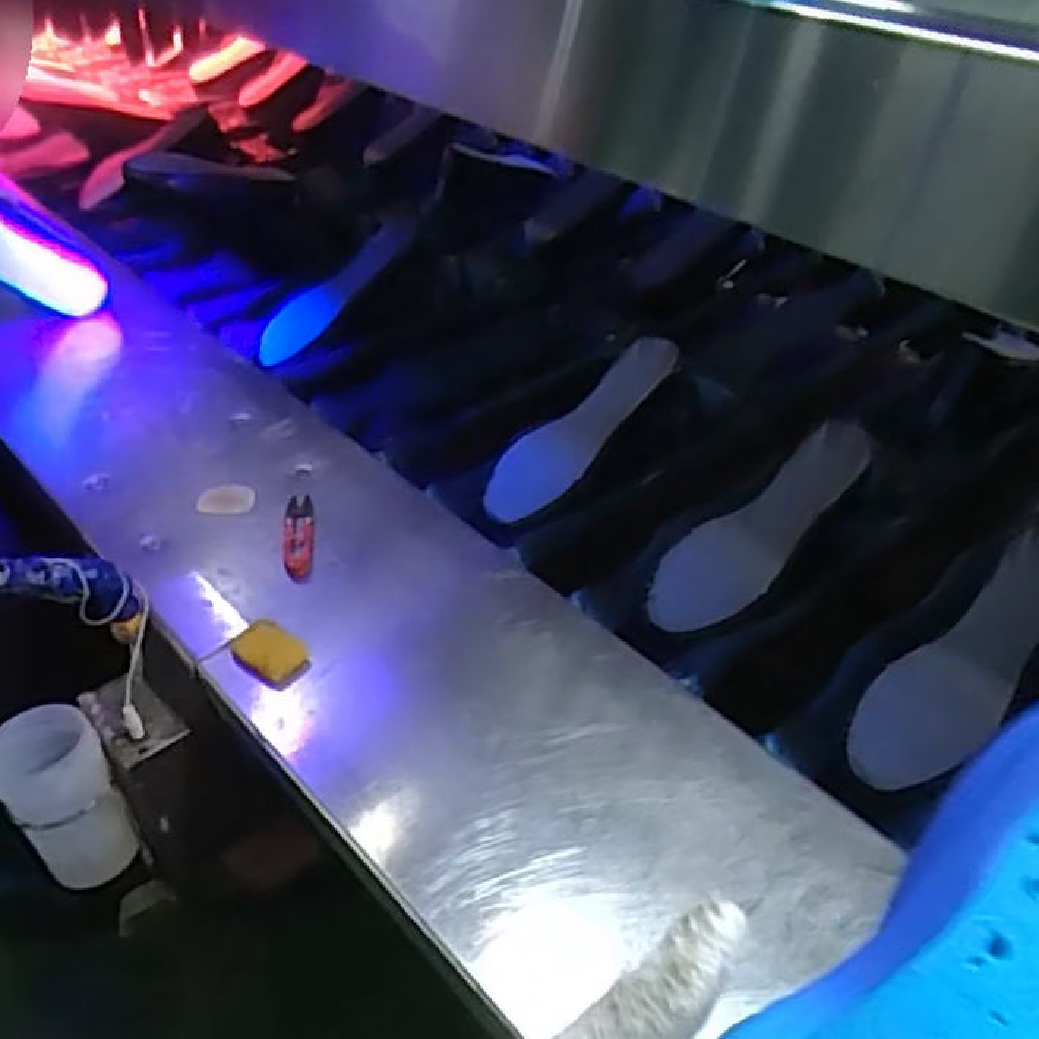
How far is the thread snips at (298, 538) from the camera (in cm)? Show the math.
Endpoints: (300, 495), (297, 583)
Real size ~ 7.1 cm
Size in the image = sqrt((300 - 297)**2 + (583 - 495)**2) = 88 px
Focal length ~ 970 px
Depth = focal length * real size / size in the image = 970 * 7.1 / 88 = 78.3 cm
